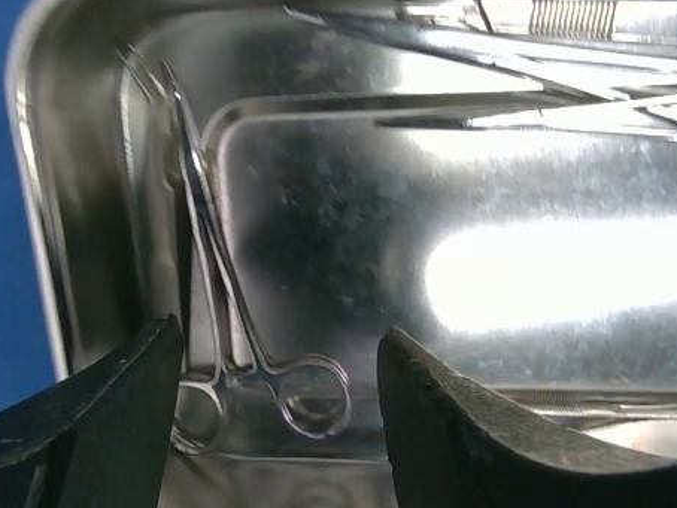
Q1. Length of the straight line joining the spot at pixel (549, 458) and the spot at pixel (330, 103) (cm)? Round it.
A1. 12 cm

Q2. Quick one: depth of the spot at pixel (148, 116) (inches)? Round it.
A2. 6 in

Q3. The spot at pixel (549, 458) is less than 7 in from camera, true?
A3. yep

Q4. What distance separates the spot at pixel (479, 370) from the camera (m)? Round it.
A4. 0.18 m

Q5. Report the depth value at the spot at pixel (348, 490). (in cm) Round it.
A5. 20 cm

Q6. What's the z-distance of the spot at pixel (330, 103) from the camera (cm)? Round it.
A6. 16 cm

